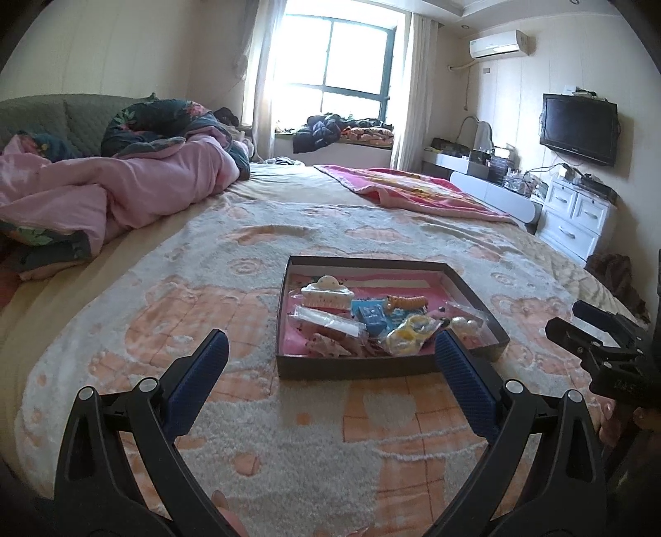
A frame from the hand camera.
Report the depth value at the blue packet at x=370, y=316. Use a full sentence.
Seen from the camera, the blue packet at x=370, y=316 lies at a depth of 0.321 meters.
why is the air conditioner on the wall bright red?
it's actually white, not red.
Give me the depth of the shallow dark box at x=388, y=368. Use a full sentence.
The distance from the camera to the shallow dark box at x=388, y=368 comes out to 0.251 meters.
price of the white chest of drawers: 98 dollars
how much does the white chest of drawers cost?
98 dollars
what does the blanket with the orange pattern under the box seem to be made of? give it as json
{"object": "patterned blanket", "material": "soft fabric"}
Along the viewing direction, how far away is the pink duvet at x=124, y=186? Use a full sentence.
The distance from the camera to the pink duvet at x=124, y=186 comes out to 0.470 meters.
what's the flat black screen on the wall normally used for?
it's a tv, normally used for watching shows and movies.
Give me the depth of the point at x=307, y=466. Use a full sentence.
By my estimate, the point at x=307, y=466 is 0.161 meters from the camera.
